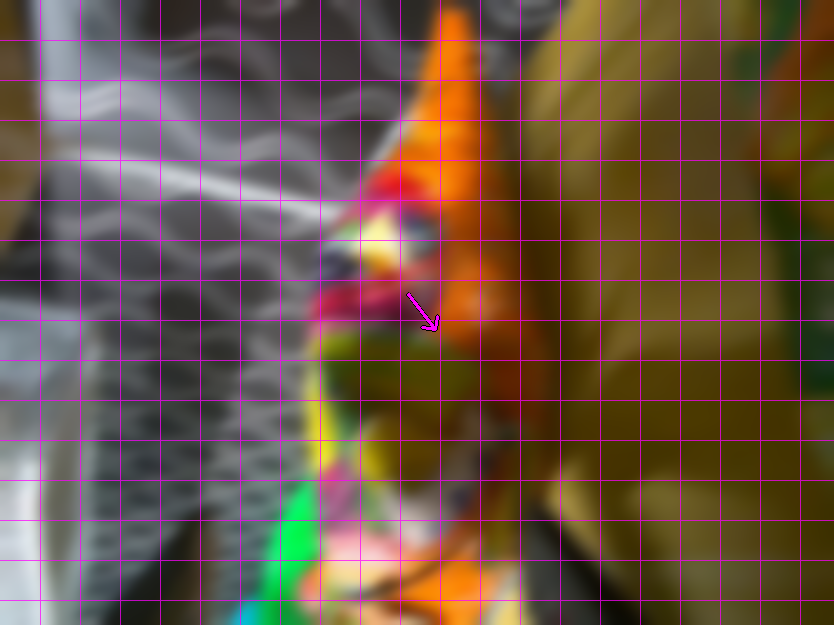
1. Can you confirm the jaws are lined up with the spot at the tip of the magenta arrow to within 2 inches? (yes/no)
yes
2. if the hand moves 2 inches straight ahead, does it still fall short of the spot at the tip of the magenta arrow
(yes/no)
no
